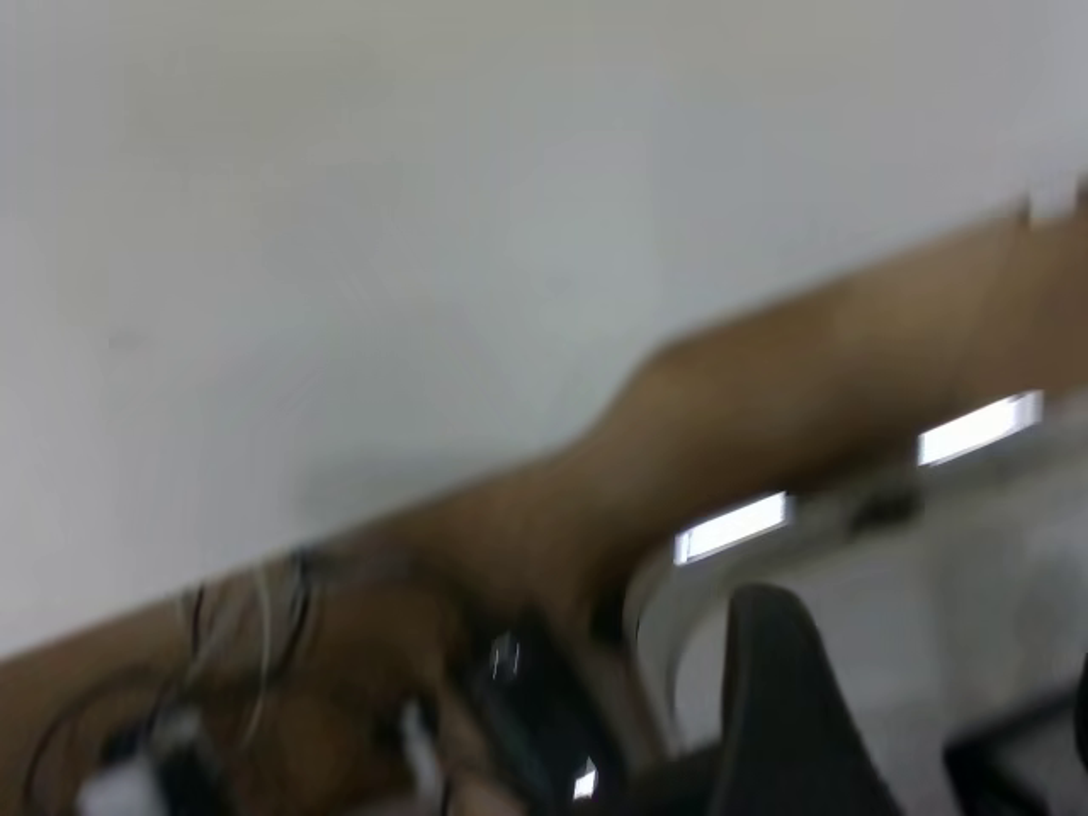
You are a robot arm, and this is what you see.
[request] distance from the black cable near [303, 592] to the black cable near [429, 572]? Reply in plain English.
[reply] The estimated distance from the black cable near [429, 572] to the black cable near [303, 592] is 53 mm.
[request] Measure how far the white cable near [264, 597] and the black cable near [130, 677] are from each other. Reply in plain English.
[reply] The direct distance between the white cable near [264, 597] and the black cable near [130, 677] works out to 64 mm.
